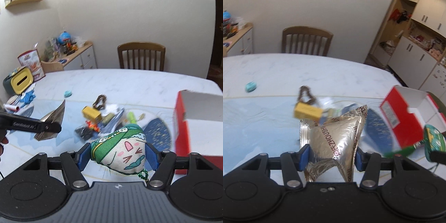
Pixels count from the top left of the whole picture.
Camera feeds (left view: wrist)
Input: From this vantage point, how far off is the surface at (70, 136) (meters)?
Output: About 0.416m.
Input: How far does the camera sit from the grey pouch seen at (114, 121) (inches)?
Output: About 14.1in.
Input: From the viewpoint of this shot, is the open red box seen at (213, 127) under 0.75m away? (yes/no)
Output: Yes.
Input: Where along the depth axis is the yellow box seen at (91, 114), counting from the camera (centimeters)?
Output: About 43.3cm.
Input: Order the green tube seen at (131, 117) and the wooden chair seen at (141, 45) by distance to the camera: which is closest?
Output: The green tube.
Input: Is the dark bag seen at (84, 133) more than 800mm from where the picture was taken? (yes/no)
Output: No.
